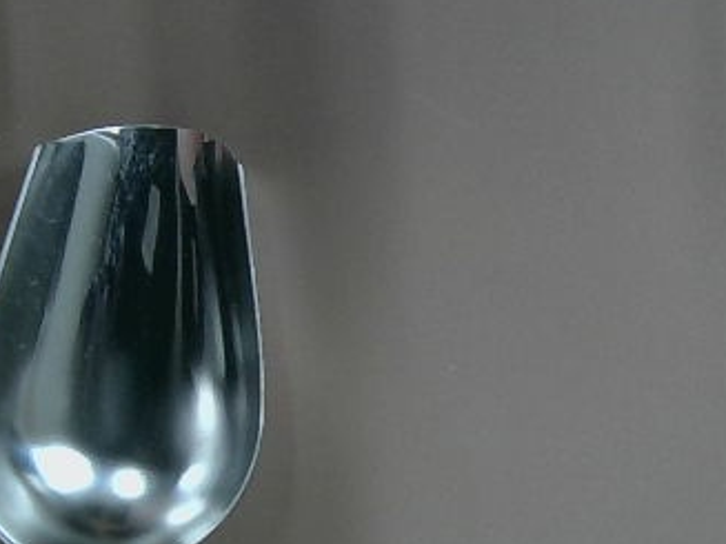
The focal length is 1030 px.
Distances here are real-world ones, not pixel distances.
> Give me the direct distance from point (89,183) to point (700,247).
208mm.
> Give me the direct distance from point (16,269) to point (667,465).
231mm.
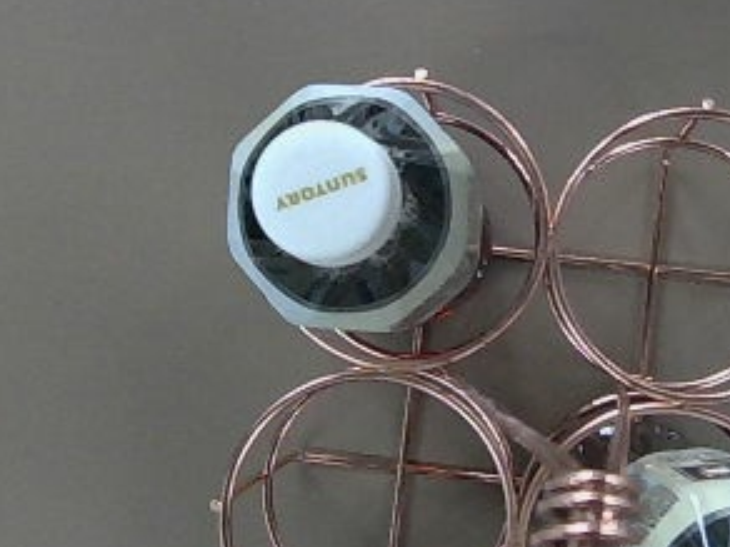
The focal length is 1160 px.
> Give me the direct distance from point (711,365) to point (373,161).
239mm.
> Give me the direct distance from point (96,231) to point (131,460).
92mm.
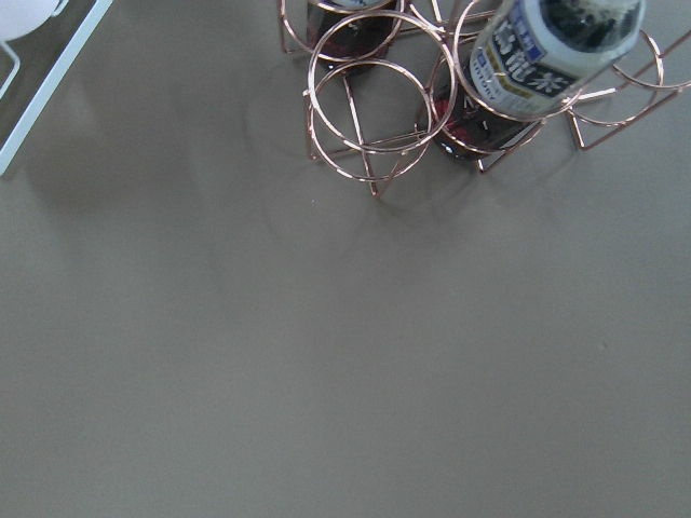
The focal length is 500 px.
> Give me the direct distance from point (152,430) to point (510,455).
268mm.
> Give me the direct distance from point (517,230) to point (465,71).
149mm.
